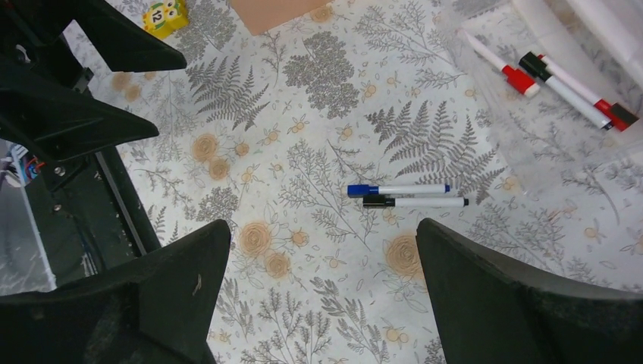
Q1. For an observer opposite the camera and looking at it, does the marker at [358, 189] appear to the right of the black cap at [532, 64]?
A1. Yes.

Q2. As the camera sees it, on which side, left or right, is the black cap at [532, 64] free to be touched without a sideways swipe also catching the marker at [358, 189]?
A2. Right.

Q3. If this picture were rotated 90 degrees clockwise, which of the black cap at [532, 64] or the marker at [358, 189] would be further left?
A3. The marker.

